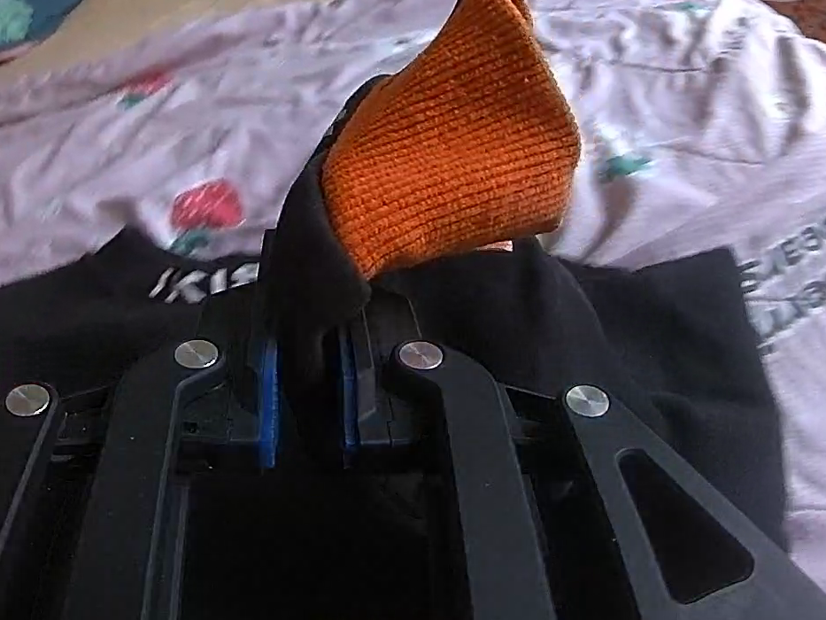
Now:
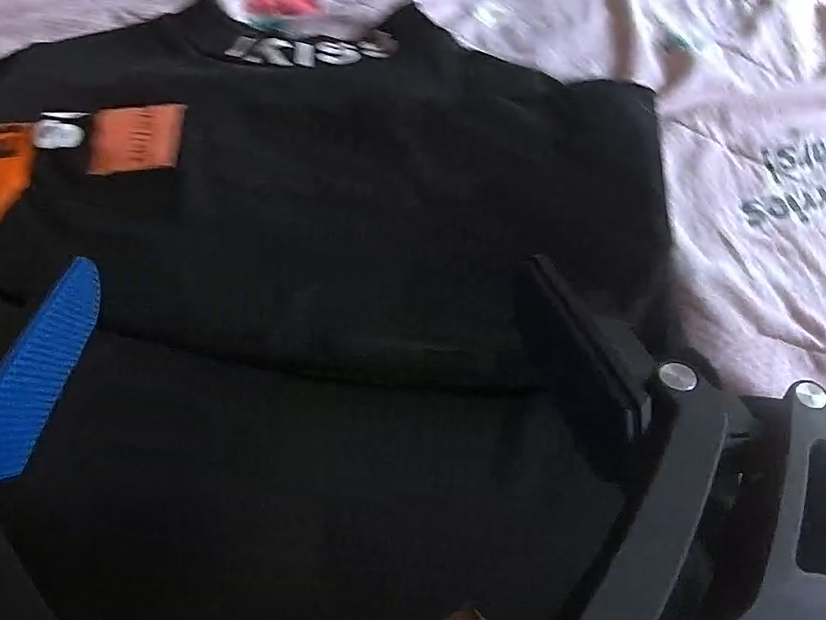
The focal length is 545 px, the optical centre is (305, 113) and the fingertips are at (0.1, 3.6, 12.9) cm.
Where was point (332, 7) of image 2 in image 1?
[253, 211]
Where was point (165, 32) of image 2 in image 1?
[97, 275]
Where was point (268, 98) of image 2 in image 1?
[200, 336]
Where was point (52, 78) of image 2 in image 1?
[6, 330]
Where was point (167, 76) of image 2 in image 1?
[107, 322]
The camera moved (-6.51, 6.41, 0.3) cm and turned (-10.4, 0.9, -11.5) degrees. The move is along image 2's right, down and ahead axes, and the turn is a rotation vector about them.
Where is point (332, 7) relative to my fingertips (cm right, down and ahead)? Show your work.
Match in image 1: (253, 211)
Lens distortion: small
Without the rotation = (253, 211) rotated by (10.4, -0.9, 11.5) degrees = (237, 99)
Parallax in x = 237 - 332 = -95 px
Pixels from centre = 237 - 305 = -68 px
Depth = (focal length × move right - pixels from centre × move ahead) / parallax = (545 × (-6.51) - (-68) × 0.3) / (-95) = (-3547.95 - (-20.4)) / (-95) = -3527.55 / (-95) = 37.1 cm
Right of the camera = (x - centre x) × depth / focal length = (332 - 305) × 37.1 / 545 = 1.8 cm
Down from the camera = (y - centre y) × depth / focal length = (7 - 113) × 37.1 / 545 = -7.2 cm
From the fingertips = (right, down, depth) - fingertips = (1.8, -7.2, 37.1) - (0.1, 3.6, 12.9) = (1.7, -10.8, 24.2) cm
Between the fingers? no
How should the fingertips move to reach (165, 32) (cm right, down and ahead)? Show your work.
Match in image 1: (97, 275)
Lens distortion: too large to triangulate
Depth ≈ 32.3 cm
Right of the camera ≈ -8.5 cm
Down from the camera ≈ -5.0 cm
From the fingertips = (right, down, depth) - fingertips = (-8.5, -5.0, 32.3) - (0.1, 3.6, 12.9) = (-8.6, -8.6, 19.4) cm
Between the fingers? no
